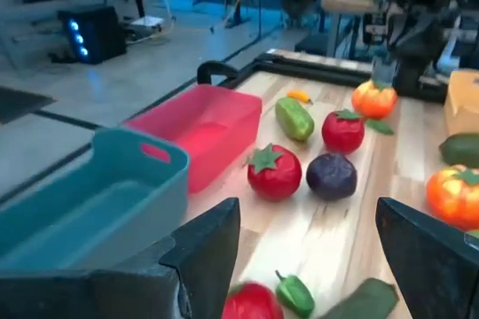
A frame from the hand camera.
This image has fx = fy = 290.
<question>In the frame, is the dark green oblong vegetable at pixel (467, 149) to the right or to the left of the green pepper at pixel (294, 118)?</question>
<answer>Right</answer>
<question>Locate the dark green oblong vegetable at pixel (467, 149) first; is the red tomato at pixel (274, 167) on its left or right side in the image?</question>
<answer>Left</answer>
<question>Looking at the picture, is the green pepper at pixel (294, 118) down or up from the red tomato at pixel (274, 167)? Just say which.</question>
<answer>Up</answer>
